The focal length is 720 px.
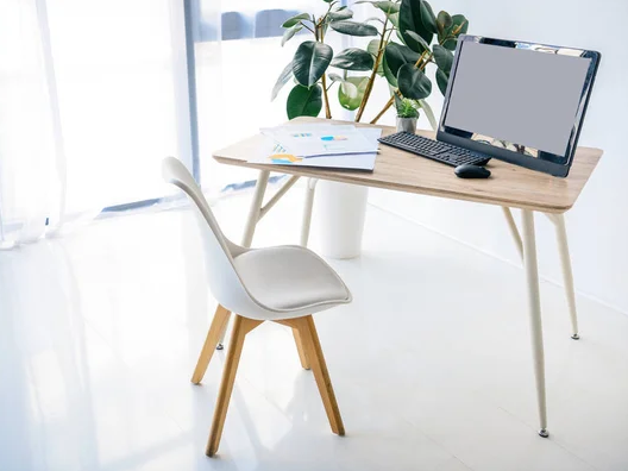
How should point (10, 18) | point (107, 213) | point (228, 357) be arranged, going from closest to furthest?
point (228, 357)
point (10, 18)
point (107, 213)

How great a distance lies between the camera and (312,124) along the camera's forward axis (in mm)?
2414

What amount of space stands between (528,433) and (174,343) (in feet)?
3.84

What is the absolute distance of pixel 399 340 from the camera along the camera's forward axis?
2.47m

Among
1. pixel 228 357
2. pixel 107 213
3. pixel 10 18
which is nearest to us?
pixel 228 357

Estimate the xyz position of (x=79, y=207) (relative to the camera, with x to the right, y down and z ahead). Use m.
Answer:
(-1.10, -0.13, 3.34)

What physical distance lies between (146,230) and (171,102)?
2.04 ft

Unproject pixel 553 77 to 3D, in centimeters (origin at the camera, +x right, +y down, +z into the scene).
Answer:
(65, -43, 195)

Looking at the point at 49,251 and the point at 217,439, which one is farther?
the point at 49,251

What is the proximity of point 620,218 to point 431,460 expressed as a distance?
1.28 m

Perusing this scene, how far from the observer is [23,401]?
2115 mm

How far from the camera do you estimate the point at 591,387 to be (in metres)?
2.24

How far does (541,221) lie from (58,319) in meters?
1.89

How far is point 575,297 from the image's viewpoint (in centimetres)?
268

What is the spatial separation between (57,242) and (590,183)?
223cm

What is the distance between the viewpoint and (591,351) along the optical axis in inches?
95.8

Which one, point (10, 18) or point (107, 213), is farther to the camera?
point (107, 213)

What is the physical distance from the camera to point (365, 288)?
112 inches

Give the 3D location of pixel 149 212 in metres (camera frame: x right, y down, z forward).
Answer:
(-0.81, -0.11, 3.52)

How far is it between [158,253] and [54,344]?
0.78m

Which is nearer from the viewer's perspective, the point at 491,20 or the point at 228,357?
the point at 228,357

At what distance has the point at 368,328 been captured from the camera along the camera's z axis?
8.31ft

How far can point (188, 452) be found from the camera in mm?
1912
